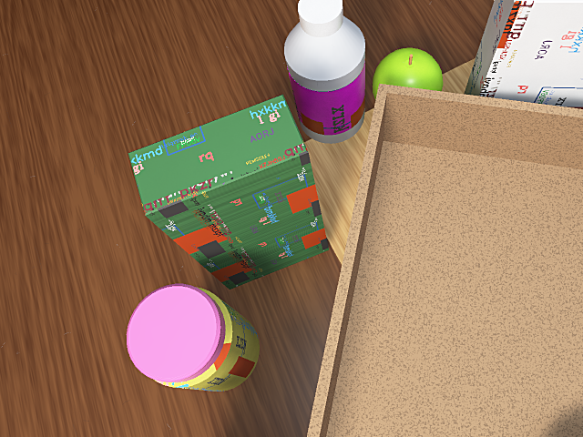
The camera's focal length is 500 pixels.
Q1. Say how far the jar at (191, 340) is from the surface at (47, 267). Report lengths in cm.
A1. Roughly 21.8cm

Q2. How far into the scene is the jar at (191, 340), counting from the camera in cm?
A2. Roughly 28.5cm

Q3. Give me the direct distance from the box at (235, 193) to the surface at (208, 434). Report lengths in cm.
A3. Roughly 20.8cm

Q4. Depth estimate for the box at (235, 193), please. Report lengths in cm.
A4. Roughly 26.2cm

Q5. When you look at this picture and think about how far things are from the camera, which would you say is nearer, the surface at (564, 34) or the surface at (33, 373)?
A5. The surface at (564, 34)

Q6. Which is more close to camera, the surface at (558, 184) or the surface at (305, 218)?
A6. The surface at (305, 218)

